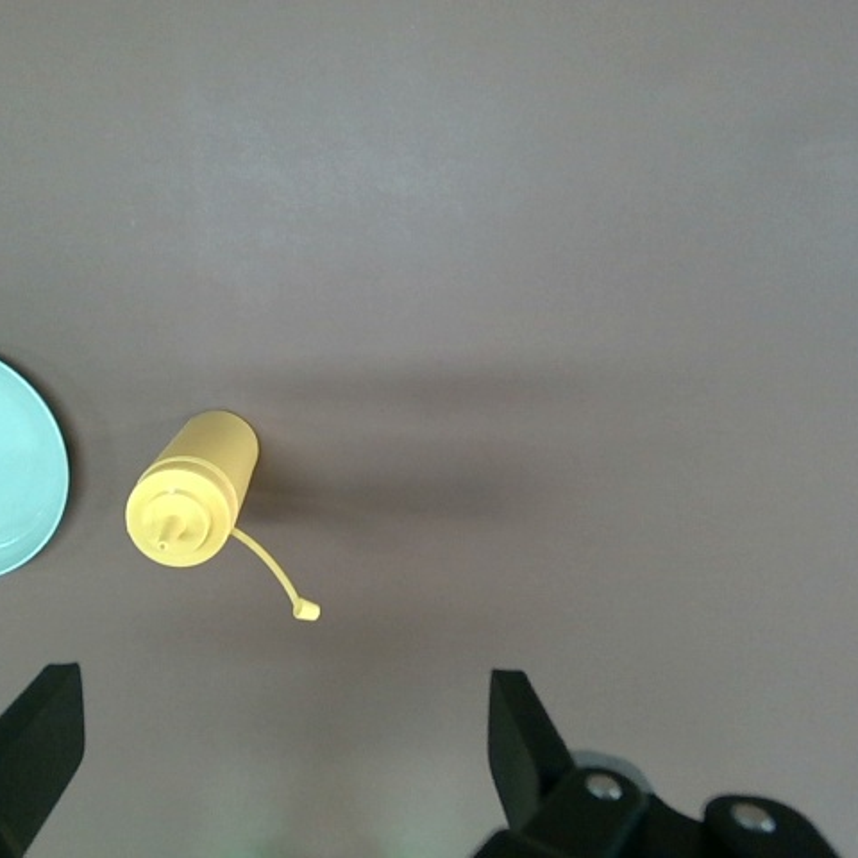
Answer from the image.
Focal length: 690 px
| axial distance tip to the yellow bottle (centimeters) | 23.4 |
| the yellow bottle side relative to gripper (left/right) | left |
